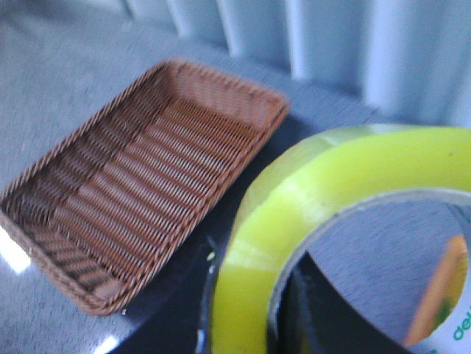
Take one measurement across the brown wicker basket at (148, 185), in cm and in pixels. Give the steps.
Physical size ≈ 34.3 cm
Opposite edges: (42, 269), (234, 77)
Size in the image = sqrt((234 - 42)^2 + (269 - 77)^2) = 272 px
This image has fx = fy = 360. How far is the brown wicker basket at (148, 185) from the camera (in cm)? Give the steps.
Distance = focal length * physical size / size in the image = 360 * 34.3 / 272 = 45.4 cm
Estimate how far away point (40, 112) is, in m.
0.659
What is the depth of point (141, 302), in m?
0.405
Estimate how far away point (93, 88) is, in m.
0.680
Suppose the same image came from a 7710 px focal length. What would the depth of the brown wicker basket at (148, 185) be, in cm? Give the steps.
Distance = focal length * physical size / size in the image = 7710 * 34.3 / 272 = 972.3 cm
